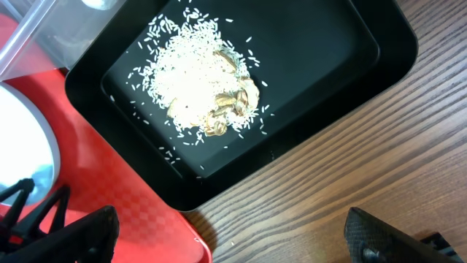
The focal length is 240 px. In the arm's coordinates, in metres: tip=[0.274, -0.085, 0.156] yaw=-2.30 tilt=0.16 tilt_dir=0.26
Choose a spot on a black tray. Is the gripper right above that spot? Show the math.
Black tray: pixel (333, 47)
Where the gripper would land: (253, 112)
Gap right in the picture ~ 0.070 m
Gap up in the picture ~ 0.065 m
Picture right, in the arm's axes = (cos(yaw), sin(yaw)) = (cos(-2.30), sin(-2.30)) = (-0.666, -0.746)
Picture up, in the arm's axes = (-sin(yaw), cos(yaw)) = (0.746, -0.666)
Move = gap right * picture right + gap up * picture up = 0.070 * (-0.666, -0.746) + 0.065 * (0.746, -0.666) = (0.002, -0.096) m
New position = tip + move = (0.274, -0.085) + (0.002, -0.096) = (0.276, -0.181) m
Distance to move = sqrt(0.002**2 + (-0.096)**2) = 0.096 m
Lined up (within 0.02 m)? 0.096 >= 0.02, so no
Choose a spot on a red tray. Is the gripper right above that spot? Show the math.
Red tray: pixel (159, 238)
Where the gripper would land: (253, 112)
Gap right in the picture ~ -0.127 m
Gap up in the picture ~ -0.193 m
Picture right, in the arm's axes = (cos(yaw), sin(yaw)) = (cos(-2.30), sin(-2.30)) = (-0.666, -0.746)
Picture up, in the arm's axes = (-sin(yaw), cos(yaw)) = (0.746, -0.666)
Move = gap right * picture right + gap up * picture up = -0.127 * (-0.666, -0.746) + (-0.193) * (0.746, -0.666) = (-0.059, 0.223) m
New position = tip + move = (0.274, -0.085) + (-0.059, 0.223) = (0.215, 0.138) m
Distance to move = sqrt((-0.059)**2 + 0.223**2) = 0.231 m
Lined up (within 0.02 m)? 0.231 >= 0.02, so no
